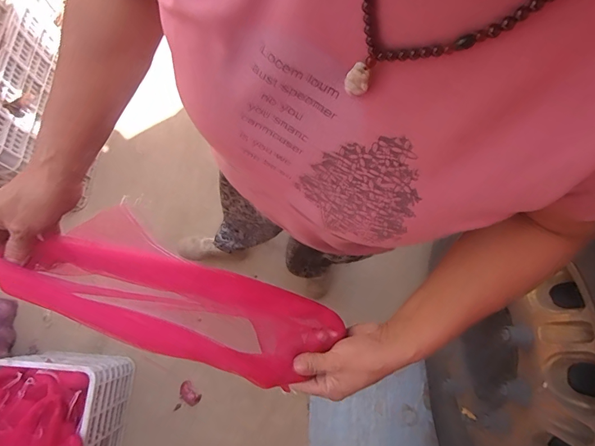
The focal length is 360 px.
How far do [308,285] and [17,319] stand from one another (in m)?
1.03

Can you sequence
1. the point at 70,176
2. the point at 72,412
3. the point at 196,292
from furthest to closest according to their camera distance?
the point at 72,412, the point at 196,292, the point at 70,176

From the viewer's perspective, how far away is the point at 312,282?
137.3 centimetres

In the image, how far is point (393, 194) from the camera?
25.0 centimetres

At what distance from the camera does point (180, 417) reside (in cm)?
123.0

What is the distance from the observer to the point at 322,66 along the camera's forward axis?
206 millimetres

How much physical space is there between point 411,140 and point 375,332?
0.824 feet

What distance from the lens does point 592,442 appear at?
58.4 cm

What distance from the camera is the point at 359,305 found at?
54.24 inches

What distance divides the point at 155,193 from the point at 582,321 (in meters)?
1.31

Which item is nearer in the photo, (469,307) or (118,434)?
(469,307)

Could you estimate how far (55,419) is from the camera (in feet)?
3.09

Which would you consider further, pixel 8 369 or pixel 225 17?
pixel 8 369

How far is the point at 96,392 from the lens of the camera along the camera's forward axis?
1.02 meters

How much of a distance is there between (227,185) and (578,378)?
71.2 cm

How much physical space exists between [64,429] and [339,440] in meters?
0.83

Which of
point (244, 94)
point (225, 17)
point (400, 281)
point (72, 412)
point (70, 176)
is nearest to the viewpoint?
point (225, 17)

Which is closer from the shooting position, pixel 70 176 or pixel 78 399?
pixel 70 176

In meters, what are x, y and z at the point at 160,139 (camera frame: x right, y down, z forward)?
(-0.545, -0.334, 1.441)

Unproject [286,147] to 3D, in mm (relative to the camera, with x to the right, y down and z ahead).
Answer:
(-8, -55, 262)

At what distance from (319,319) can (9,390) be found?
103.2 cm

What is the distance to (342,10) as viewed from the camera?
0.17 meters

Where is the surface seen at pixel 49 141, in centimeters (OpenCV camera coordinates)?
(-24.3, -8.0, 35.2)
